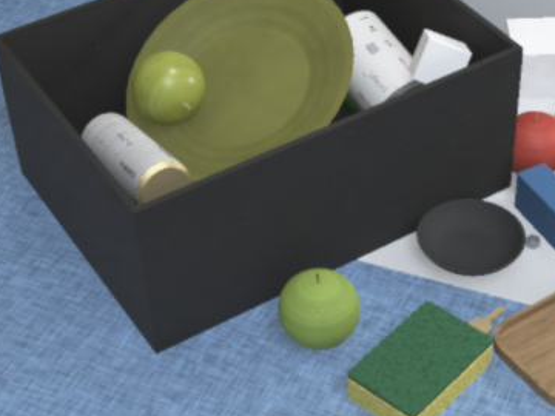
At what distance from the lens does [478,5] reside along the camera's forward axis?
5.988 feet

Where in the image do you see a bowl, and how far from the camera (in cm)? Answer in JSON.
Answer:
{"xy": [470, 236], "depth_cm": 129.7}

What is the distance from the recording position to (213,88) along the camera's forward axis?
130.2cm

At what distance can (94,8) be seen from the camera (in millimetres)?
1327

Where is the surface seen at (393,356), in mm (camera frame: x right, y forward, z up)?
(99, 1152, -126)

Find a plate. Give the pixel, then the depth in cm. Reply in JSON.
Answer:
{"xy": [252, 70], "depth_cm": 129.6}

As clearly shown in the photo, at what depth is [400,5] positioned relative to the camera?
139.3 centimetres

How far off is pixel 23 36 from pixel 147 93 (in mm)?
148

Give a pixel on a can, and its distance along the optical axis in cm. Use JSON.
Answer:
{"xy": [134, 159], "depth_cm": 117.8}

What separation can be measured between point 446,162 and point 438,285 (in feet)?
0.383

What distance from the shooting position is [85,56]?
1354 mm

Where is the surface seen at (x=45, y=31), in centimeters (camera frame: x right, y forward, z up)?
(-22.4, 131.2, 17.0)

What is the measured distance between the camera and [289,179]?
1171 mm

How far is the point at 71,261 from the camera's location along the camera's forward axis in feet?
4.280

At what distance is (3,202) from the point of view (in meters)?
1.372

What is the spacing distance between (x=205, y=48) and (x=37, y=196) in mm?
230

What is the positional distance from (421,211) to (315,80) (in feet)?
0.537
